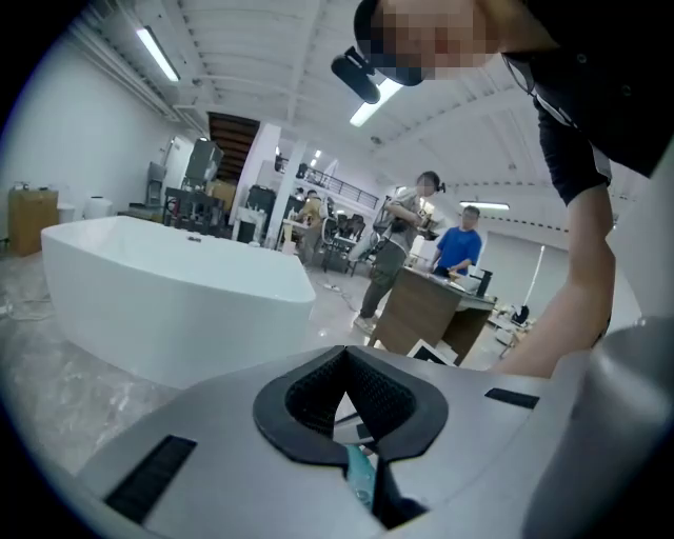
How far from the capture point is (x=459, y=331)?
1.26 metres

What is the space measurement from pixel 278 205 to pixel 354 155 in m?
1.97

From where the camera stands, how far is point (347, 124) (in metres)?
2.34

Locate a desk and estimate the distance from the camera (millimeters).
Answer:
[432,306], 818 millimeters

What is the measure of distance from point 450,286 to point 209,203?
10.750 feet

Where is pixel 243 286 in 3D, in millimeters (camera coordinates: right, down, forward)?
(-329, 64, 494)

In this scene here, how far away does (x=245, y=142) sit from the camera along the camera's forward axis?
2.84 meters

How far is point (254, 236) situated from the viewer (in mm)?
2462

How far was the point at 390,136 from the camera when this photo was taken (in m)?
2.32

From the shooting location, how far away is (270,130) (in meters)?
2.78

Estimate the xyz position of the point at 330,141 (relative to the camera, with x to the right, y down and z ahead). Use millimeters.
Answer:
(-201, -2632, 2769)

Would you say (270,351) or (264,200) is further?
(264,200)

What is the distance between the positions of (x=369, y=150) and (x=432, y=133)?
5.621ft

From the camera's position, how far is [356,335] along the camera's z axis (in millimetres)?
1593

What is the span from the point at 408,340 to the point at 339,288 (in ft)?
5.81

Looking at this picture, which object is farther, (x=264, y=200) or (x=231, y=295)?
(x=264, y=200)

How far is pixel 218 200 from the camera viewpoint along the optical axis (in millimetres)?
2233

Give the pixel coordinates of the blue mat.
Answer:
(362, 477)

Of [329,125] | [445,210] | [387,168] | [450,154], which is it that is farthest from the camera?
[445,210]
